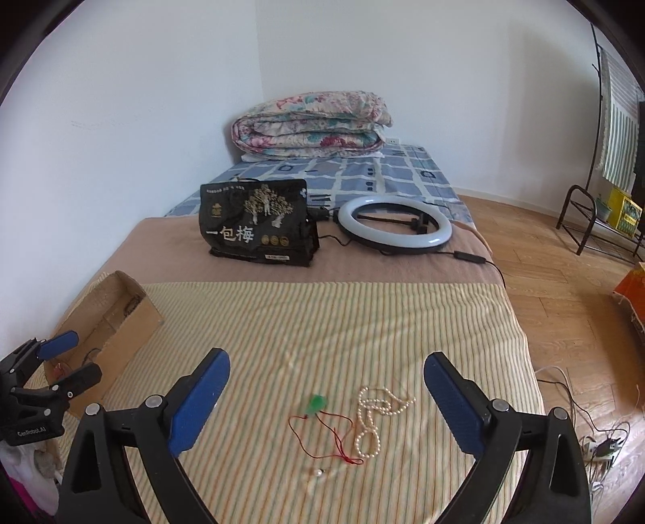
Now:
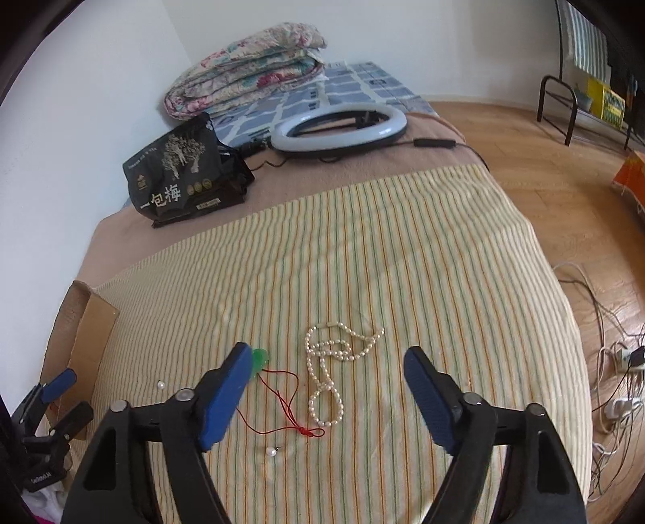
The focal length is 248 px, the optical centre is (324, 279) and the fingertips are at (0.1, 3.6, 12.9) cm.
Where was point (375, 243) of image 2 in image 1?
[416, 336]
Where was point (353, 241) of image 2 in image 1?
[401, 330]
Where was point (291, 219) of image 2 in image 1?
[354, 299]
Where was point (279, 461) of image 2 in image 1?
[322, 480]
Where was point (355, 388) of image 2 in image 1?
[390, 434]
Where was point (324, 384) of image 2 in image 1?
[369, 428]
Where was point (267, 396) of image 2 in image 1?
[321, 431]
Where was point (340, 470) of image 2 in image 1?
[370, 490]
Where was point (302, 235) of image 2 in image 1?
[362, 315]
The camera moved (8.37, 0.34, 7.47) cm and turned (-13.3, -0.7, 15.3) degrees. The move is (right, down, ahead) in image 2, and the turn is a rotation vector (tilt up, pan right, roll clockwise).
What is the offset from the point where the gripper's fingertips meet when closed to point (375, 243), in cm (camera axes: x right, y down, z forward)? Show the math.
In image 1: (416, 336)
Lens distortion: too large to triangulate
Estimated depth ≈ 24.3 cm
Right of the camera = (x - centre x) · depth / focal length = (375 - 324) · 24.3 / 248 = 5.0 cm
Down from the camera = (y - centre y) · depth / focal length = (243 - 279) · 24.3 / 248 = -3.5 cm
From the fingertips = (right, down, depth) - fingertips = (5.0, -3.5, 24.3) - (0.1, 3.6, 12.9) = (4.9, -7.1, 11.4) cm
Would the fingertips close on that exact spot? no
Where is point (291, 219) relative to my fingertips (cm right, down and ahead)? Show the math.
In image 1: (354, 299)
Lens distortion: small
Corrected for the turn = (354, 299) rotated by (13.3, 0.7, -15.3) degrees = (354, 233)
Disparity in x = 354 - 291 = 63 px
Pixels from centre = 354 - 324 = 30 px
Depth = (focal length · move right - pixels from centre · move ahead) / disparity = (248 · 8.37 - 30 · 7.47) / 63 = (2075.76 - 224.1) / 63 = 1851.66 / 63 = 29.4 cm
Right of the camera ≈ -4.0 cm
Down from the camera ≈ -7.3 cm
From the fingertips = (right, down, depth) - fingertips = (-4.0, -7.3, 29.4) - (0.1, 3.6, 12.9) = (-4.1, -10.9, 16.5) cm
Would the fingertips close on that exact spot? no
